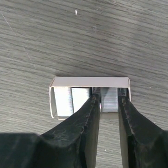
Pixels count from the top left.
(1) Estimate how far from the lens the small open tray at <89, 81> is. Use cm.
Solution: Around 14.6 cm.
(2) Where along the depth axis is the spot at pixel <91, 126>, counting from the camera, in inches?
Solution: Roughly 3.9 in from the viewpoint.
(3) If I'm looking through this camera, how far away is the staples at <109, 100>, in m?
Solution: Somewhere near 0.150 m.
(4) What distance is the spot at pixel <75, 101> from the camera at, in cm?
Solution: Estimated at 15.0 cm.
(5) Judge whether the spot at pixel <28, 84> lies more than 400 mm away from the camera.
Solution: No.
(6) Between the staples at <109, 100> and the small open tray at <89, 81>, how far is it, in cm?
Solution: It's about 2.0 cm.
